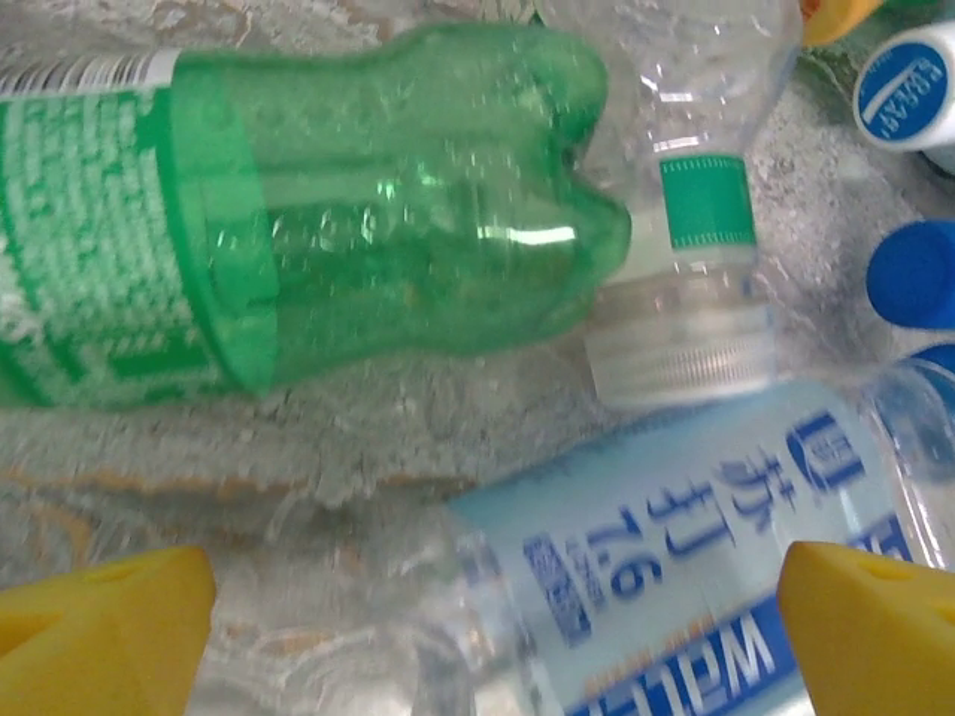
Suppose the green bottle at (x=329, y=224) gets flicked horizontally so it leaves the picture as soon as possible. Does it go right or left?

left

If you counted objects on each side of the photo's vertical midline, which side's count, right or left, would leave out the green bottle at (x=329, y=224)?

right

